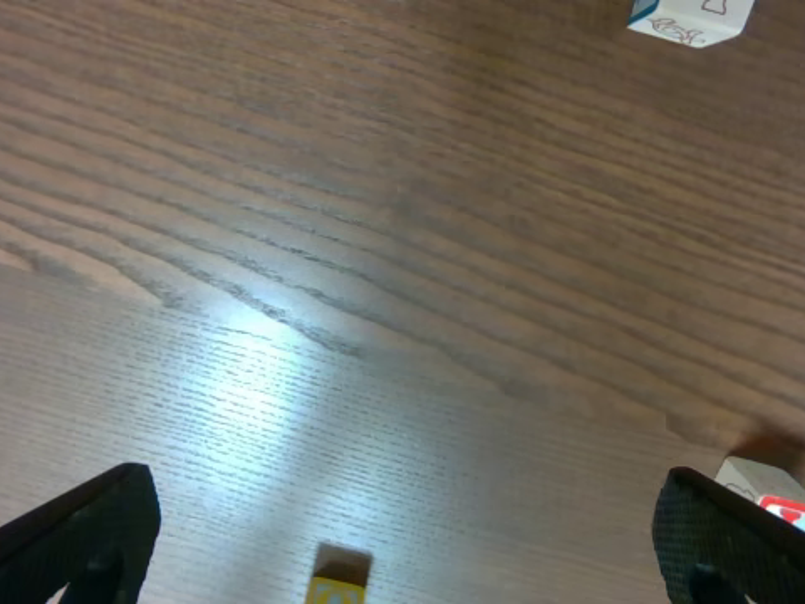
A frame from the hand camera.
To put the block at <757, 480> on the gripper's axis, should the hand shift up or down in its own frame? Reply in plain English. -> In gripper coordinates, pointing straight at the block at <757, 480> requires the gripper to move down.
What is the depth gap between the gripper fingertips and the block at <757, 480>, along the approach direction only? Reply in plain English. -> In the pointing direction, the distance still to close between the jaws and the block at <757, 480> is 11.4 cm.
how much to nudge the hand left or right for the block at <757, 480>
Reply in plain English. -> The left/right gap between the gripper fingers and the block at <757, 480> measures 16.2 cm to the right.
